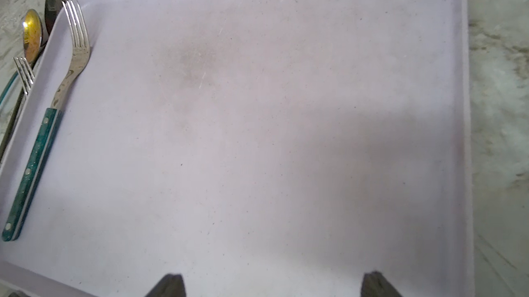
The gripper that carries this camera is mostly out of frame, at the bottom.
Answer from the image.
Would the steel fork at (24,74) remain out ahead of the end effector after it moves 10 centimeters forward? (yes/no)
yes

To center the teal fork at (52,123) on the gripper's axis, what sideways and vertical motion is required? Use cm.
left: 21.3 centimeters; down: 2.4 centimeters

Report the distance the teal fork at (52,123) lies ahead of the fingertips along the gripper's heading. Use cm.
17.4 centimeters

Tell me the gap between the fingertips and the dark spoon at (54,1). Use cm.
37.1 centimeters

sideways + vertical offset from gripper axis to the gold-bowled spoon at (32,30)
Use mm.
left: 271 millimeters; up: 43 millimeters

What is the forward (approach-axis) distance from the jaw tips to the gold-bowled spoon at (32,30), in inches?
10.0 inches

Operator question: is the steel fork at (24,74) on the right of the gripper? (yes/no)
no

